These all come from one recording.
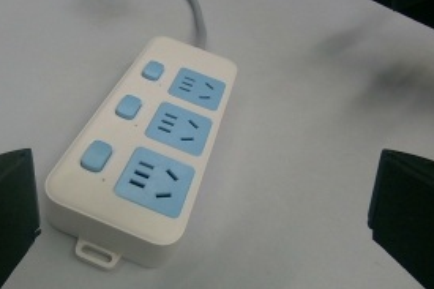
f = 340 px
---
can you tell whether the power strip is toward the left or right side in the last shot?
Left
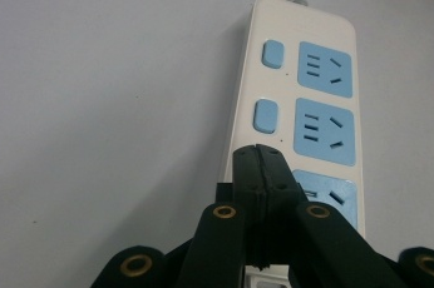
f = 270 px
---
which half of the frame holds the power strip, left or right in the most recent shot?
Right
